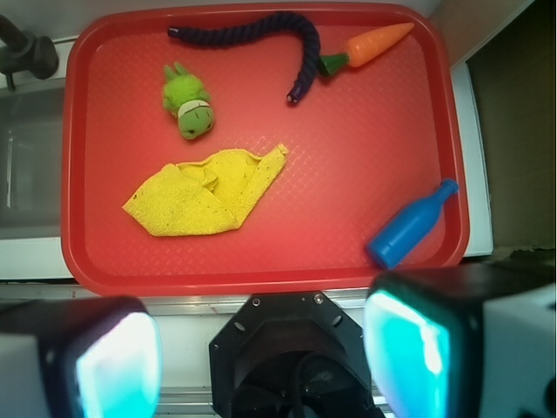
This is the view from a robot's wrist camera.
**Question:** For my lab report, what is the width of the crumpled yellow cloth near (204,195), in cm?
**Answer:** 7.7 centimeters.

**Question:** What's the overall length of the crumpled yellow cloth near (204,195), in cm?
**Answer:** 15.9 centimeters.

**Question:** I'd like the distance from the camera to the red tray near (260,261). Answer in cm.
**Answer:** 30.4 centimeters.

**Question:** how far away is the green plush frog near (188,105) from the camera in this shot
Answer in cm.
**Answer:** 28.6 centimeters.

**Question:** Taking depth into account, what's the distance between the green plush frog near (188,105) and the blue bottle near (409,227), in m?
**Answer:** 0.252 meters.

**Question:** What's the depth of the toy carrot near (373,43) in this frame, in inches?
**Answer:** 12.0 inches.

